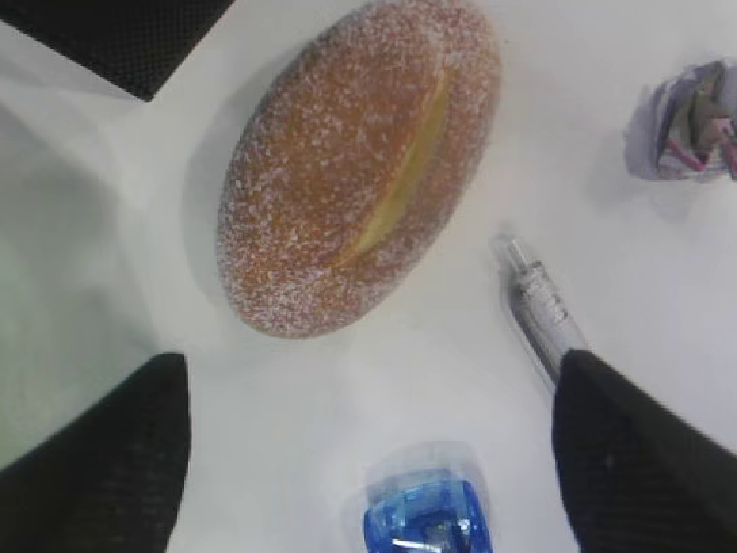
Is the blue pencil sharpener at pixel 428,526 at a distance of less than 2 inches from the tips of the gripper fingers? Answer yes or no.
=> no
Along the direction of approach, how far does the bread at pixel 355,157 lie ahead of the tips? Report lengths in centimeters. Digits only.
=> 5.9
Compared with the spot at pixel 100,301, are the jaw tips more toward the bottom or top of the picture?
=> bottom
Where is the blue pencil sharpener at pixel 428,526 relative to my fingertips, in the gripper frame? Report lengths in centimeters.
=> 1.8 right / 8.3 down / 5.3 forward
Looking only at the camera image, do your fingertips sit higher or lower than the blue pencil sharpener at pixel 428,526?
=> higher
